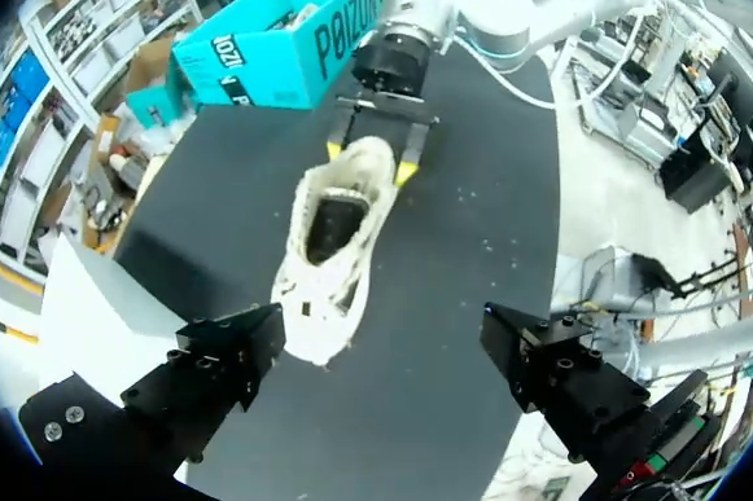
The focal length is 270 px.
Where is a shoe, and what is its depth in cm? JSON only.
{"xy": [344, 198], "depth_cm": 26.5}
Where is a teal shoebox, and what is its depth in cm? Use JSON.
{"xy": [240, 57], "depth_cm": 33.6}
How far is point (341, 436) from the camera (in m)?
0.226
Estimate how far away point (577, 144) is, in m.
1.342
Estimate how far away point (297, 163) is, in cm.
38.0
